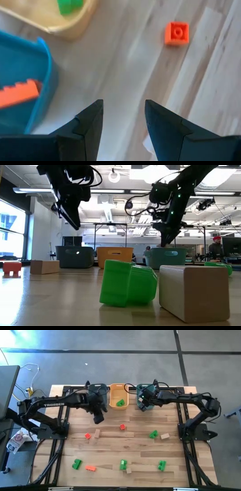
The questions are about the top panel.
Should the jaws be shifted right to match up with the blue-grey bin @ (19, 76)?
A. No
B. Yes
A
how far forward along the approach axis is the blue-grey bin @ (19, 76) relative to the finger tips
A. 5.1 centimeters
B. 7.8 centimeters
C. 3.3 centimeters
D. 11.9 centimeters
D
